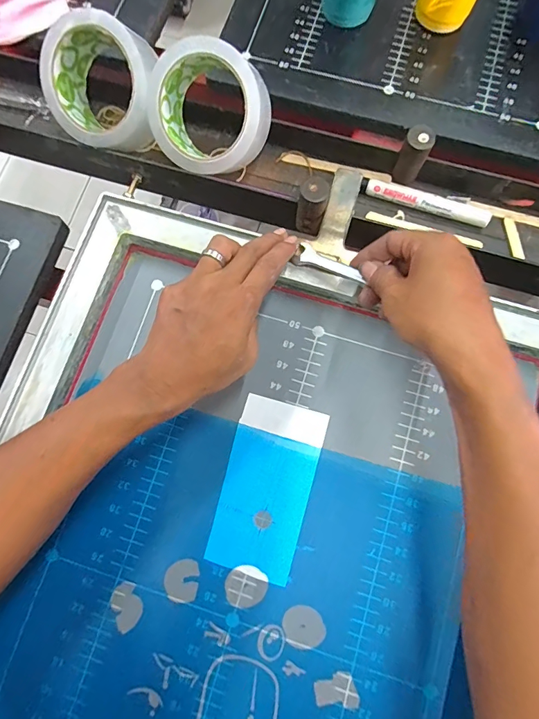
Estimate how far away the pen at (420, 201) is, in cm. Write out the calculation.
Edges: (366, 185), (491, 220)
True size parallel to the image plane ≈ 12.3 cm
Size in pixels = √((491 - 366)² + (220 - 185)²) = 130 px
Focal length ≈ 400 px
Distance = focal length × true size / size in pixels = 400 × 12.3 / 130 = 37.8 cm
